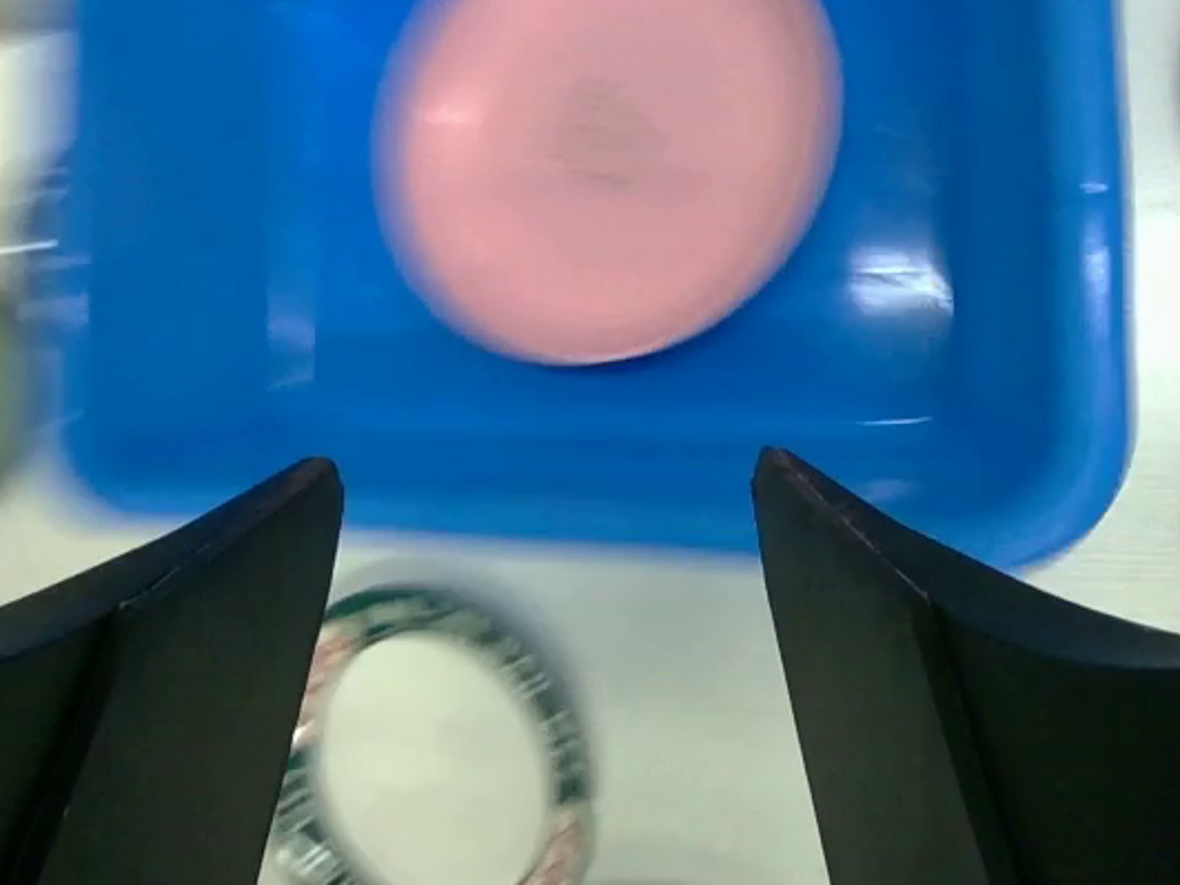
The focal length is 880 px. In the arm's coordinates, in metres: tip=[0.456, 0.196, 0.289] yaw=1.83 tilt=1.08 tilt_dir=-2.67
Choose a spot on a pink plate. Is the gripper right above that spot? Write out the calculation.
Pink plate: at (608, 107)
Spot straight below the gripper: (725, 485)
Offset right in the image ≈ -0.064 m
Offset up in the image ≈ 0.172 m
Image right, in the arm's axes = (cos(yaw), sin(yaw)) = (cos(1.83), sin(1.83)) = (-0.256, 0.967)
Image up, in the arm's axes = (-sin(yaw), cos(yaw)) = (-0.967, -0.256)
Move = offset right × image right + offset up × image up = -0.064 × (-0.256, 0.967) + 0.172 × (-0.967, -0.256) = (-0.150, -0.106) m
Goal = tip + move = (0.456, 0.196) + (-0.150, -0.106) = (0.306, 0.090) m
Distance to move = √((-0.150)² + (-0.106)²) = 0.184 m
Lined up (within 0.02 m)? 0.184 ≥ 0.02, so no
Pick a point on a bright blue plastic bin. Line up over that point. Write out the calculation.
Bright blue plastic bin: at (934, 351)
Spot straight below the gripper: (725, 485)
Offset right in the image ≈ 0.065 m
Offset up in the image ≈ 0.053 m
Image right, in the arm's axes = (cos(yaw), sin(yaw)) = (cos(1.83), sin(1.83)) = (-0.256, 0.967)
Image up, in the arm's axes = (-sin(yaw), cos(yaw)) = (-0.967, -0.256)
Move = offset right × image right + offset up × image up = 0.065 × (-0.256, 0.967) + 0.053 × (-0.967, -0.256) = (-0.068, 0.049) m
Goal = tip + move = (0.456, 0.196) + (-0.068, 0.049) = (0.388, 0.245) m
Distance to move = √((-0.068)² + 0.049²) = 0.084 m
Lined up already (within 0.02 m)? 0.084 ≥ 0.02, so no
